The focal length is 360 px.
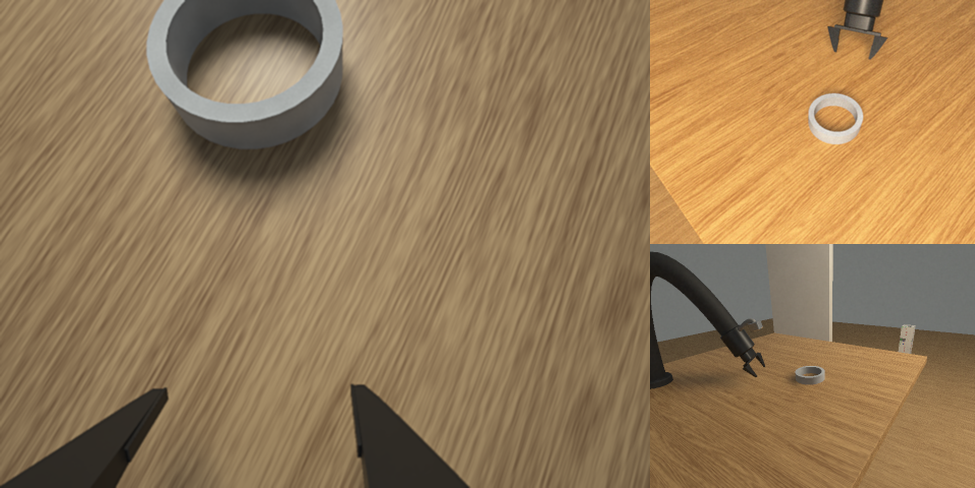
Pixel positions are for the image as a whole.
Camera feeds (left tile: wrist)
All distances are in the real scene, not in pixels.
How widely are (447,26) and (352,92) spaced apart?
0.07 metres

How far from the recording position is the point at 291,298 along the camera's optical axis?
0.16 metres

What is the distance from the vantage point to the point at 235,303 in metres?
0.17

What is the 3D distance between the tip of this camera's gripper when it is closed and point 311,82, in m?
0.13

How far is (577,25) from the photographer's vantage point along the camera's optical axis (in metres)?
0.19

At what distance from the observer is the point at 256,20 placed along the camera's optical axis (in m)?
0.20

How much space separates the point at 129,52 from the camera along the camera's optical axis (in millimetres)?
202

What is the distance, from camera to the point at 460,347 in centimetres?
15.5

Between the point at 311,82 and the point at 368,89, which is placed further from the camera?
the point at 368,89

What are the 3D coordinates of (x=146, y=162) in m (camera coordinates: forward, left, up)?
(0.185, 0.092, 0.042)

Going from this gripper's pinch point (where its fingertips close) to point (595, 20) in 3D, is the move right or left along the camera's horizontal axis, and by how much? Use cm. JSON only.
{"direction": "right", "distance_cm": 16.9}

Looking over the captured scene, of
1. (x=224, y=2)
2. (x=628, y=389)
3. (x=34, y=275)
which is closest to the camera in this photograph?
(x=628, y=389)

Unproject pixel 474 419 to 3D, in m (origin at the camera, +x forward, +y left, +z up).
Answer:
(0.148, -0.061, -0.072)

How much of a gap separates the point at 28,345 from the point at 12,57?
16.4cm

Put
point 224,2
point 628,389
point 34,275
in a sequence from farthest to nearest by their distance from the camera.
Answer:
point 224,2 → point 34,275 → point 628,389

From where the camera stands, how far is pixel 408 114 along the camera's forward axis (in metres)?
0.18

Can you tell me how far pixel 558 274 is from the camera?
0.16 metres

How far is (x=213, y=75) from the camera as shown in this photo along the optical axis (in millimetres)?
196

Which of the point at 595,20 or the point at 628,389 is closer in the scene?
the point at 628,389

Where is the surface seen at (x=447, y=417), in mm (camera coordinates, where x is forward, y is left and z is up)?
(149, -50, -71)

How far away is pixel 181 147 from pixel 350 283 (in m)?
0.11

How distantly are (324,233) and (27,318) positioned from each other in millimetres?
143

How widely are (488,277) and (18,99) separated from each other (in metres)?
0.26

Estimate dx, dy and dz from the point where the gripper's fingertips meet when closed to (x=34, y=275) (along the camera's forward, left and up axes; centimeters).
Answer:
(3.9, 11.5, 3.9)

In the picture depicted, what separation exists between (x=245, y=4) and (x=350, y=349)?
0.19 metres
